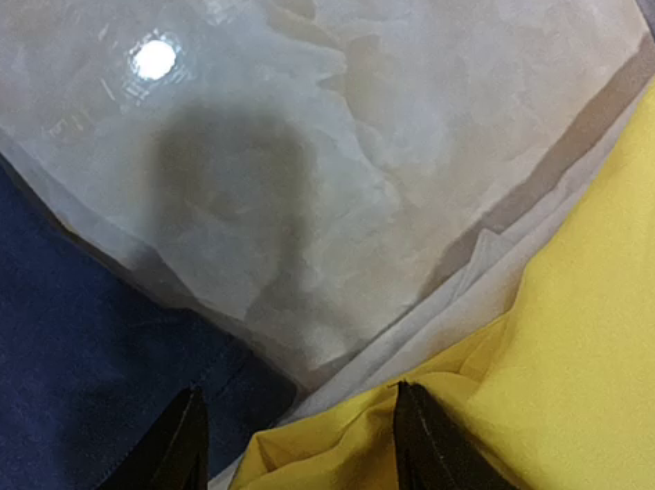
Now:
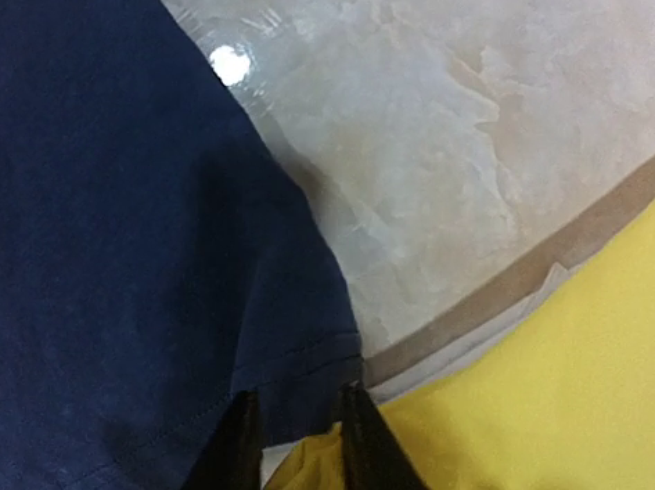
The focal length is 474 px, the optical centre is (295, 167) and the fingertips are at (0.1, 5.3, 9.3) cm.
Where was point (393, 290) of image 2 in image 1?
[254, 297]
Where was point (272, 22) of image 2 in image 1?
[50, 18]
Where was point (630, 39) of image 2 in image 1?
out of view
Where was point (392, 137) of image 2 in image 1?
[213, 120]
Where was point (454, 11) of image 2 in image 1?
out of view
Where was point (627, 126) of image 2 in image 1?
[527, 46]
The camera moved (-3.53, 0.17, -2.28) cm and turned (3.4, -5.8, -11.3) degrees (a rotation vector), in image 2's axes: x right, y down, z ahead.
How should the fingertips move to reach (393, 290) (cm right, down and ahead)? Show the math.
Match in image 1: (254, 297)
Lens distortion: small
Corrected for the turn = (254, 297) rotated by (-3.4, 5.8, 11.3) degrees = (274, 321)
Parallax in x = 274 - 393 = -119 px
Pixels from centre = 274 - 295 = -21 px
Depth = (focal length · move right - pixels from centre · move ahead) / parallax = (474 · (-3.53) - (-21) · (-2.28)) / (-119) = (-1673.22 - 47.88) / (-119) = -1721.1 / (-119) = 14.5 cm
Right of the camera ≈ 3.1 cm
Down from the camera ≈ 3.9 cm
Offset = (right, down, depth) - fingertips = (3.1, 3.9, 14.5) - (0.1, 5.3, 9.3) = (3.0, -1.4, 5.2) cm
Between the fingers? no
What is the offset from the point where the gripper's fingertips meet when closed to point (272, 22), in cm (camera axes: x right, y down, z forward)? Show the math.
Match in image 1: (50, 18)
Lens distortion: too large to triangulate
Depth by eye ≈ 13.1 cm
Right of the camera = (x - centre x) · depth / focal length = (272 - 295) · 13.1 / 474 = -0.6 cm
Down from the camera = (y - centre y) · depth / focal length = (22 - 167) · 13.1 / 474 = -4.0 cm
Offset = (right, down, depth) - fingertips = (-0.6, -4.0, 13.1) - (0.1, 5.3, 9.3) = (-0.7, -9.3, 3.8) cm
Between the fingers? no
